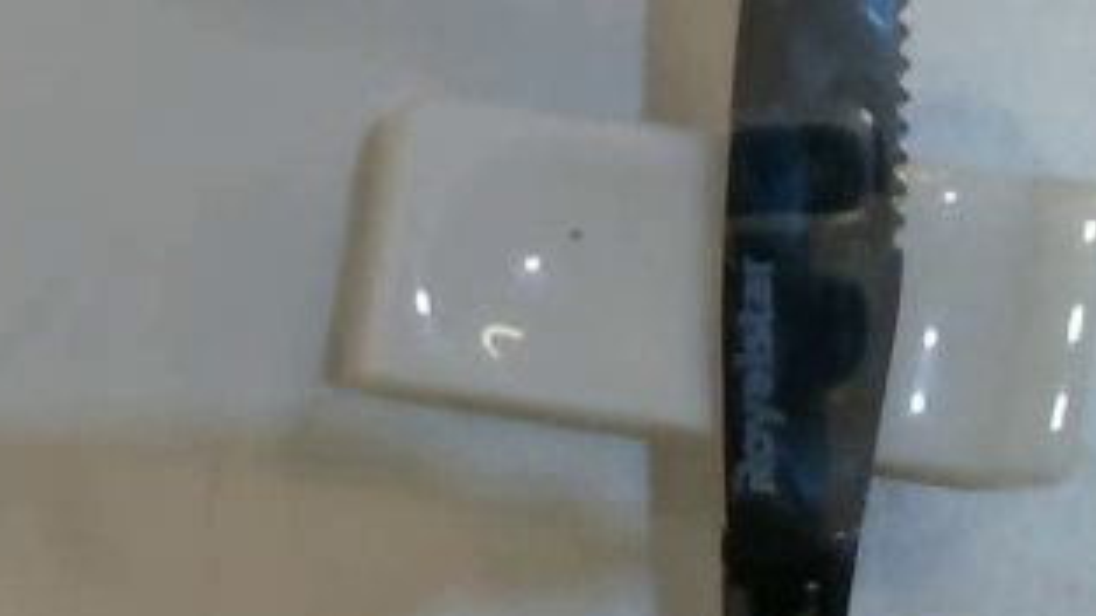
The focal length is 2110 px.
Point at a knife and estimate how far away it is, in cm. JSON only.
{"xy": [810, 78], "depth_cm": 21.6}
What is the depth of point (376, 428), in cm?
23.7
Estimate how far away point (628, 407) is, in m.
0.22
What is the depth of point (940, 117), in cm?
23.0
